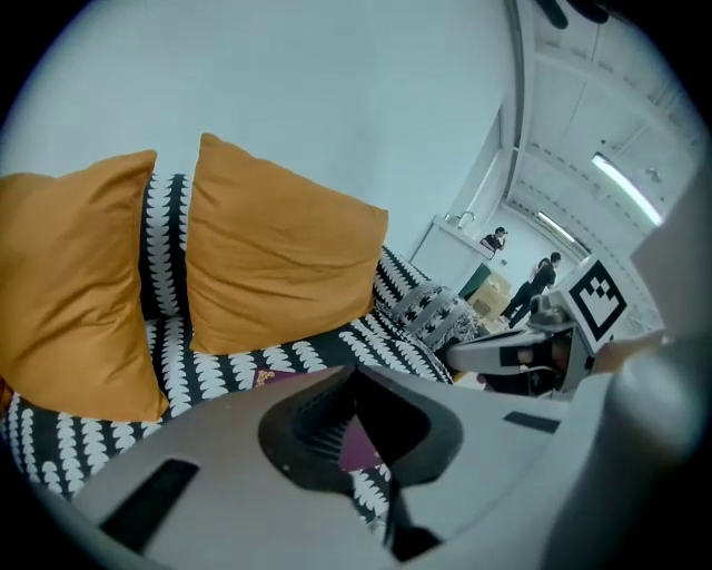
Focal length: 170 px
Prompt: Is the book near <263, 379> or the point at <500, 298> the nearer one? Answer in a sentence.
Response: The nearer to the camera, of the book near <263, 379> and the point at <500, 298>, is the book near <263, 379>.

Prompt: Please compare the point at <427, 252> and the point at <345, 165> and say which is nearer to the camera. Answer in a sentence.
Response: Checking the point at <427, 252> against the point at <345, 165>, the one with less depth is the point at <345, 165>.

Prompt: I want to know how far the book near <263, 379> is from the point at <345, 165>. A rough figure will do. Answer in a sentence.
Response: The 3D distance between the book near <263, 379> and the point at <345, 165> comes to 0.62 m.

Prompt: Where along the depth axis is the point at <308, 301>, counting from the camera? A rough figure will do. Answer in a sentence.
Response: From where the picture was taken, the point at <308, 301> is about 0.35 m away.

